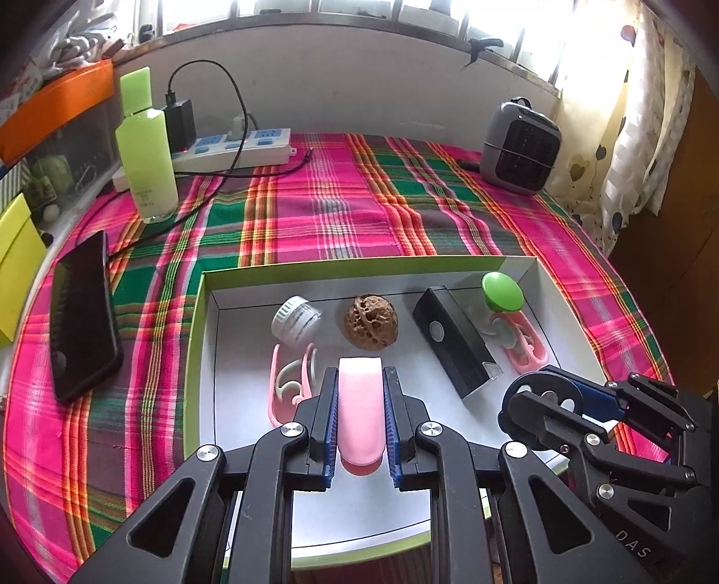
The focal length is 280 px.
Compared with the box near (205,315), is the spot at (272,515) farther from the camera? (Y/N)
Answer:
N
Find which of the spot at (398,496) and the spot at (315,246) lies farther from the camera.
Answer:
the spot at (315,246)
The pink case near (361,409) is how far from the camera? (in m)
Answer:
about 0.100 m
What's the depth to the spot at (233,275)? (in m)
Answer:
about 0.143 m
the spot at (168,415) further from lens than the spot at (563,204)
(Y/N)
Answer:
N
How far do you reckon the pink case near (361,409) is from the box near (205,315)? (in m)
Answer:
about 0.098 m
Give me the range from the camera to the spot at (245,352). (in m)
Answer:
about 0.150 m
